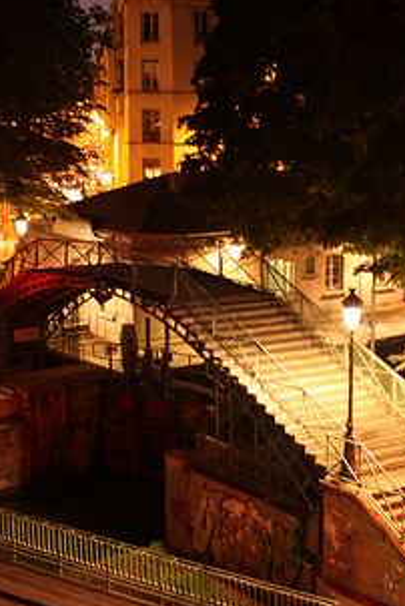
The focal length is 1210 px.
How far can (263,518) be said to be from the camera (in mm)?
26338

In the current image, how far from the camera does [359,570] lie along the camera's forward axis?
905 inches

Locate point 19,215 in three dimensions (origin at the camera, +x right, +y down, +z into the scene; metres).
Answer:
(-5.42, -2.59, 36.28)

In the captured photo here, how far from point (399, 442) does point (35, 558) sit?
25.7 ft

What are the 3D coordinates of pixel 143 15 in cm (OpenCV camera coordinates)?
(-296, -1447, 6104)

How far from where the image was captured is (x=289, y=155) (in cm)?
2721

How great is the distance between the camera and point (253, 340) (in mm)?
27760

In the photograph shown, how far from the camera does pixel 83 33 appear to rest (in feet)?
114

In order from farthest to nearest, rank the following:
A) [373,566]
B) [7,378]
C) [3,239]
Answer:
[3,239]
[7,378]
[373,566]

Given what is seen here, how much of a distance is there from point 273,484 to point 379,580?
4509mm

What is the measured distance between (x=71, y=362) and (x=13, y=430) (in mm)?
5711

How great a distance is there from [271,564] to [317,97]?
33.4 ft

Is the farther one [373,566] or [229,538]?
[229,538]

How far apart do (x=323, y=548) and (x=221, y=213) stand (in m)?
9.23

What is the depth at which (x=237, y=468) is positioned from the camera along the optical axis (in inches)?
1098

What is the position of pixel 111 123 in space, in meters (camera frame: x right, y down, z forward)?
(-5.20, -10.28, 69.69)

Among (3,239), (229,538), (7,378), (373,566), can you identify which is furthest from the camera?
(3,239)

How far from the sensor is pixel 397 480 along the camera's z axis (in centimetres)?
2387

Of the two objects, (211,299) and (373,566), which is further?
(211,299)

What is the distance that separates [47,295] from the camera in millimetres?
38274

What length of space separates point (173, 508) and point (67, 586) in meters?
7.32

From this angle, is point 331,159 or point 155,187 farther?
point 155,187

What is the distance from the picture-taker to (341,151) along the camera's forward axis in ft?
85.2
